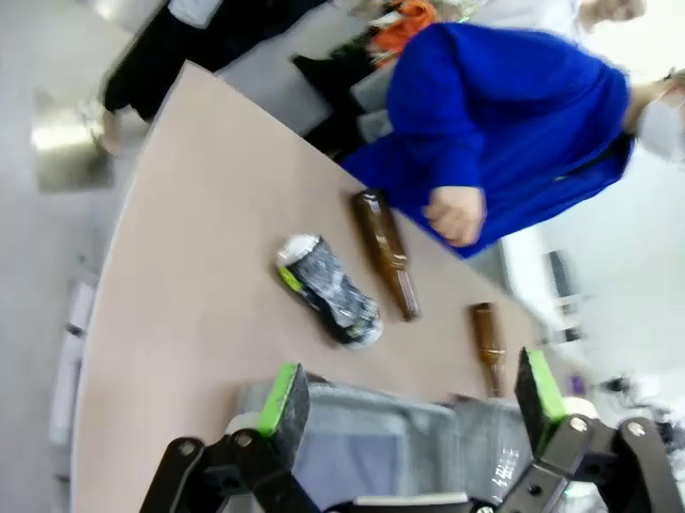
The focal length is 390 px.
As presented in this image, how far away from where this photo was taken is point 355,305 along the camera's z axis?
0.422 meters

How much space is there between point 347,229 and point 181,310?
27.2cm

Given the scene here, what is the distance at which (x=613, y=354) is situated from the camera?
2.741 m

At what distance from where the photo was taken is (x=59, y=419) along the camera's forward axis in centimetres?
75.0

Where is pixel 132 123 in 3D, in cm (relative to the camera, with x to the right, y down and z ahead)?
(-77.9, -51.5, 122.9)

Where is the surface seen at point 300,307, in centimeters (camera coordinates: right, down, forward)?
(-4.6, 4.9, 42.2)

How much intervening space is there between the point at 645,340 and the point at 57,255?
3868 millimetres

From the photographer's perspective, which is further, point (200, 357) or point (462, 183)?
point (462, 183)

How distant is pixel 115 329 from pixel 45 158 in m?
1.095

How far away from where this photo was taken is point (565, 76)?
19.05 inches

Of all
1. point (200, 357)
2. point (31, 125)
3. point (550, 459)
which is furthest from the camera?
point (31, 125)

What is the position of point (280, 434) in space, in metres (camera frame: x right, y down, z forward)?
(-0.018, 0.050, 0.104)

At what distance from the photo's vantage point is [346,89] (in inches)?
79.22

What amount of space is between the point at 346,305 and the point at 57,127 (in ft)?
4.039

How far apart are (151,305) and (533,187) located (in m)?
0.637

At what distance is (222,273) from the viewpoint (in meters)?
0.359

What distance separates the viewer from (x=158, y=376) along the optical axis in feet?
0.921

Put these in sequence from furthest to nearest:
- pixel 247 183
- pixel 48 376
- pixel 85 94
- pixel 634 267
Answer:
1. pixel 634 267
2. pixel 85 94
3. pixel 48 376
4. pixel 247 183

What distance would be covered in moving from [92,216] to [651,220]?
3.374 m

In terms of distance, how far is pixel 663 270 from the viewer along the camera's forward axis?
2.369 m

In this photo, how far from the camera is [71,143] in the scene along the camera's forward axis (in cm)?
102.8

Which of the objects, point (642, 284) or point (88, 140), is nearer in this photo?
point (88, 140)

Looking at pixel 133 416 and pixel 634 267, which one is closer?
pixel 133 416
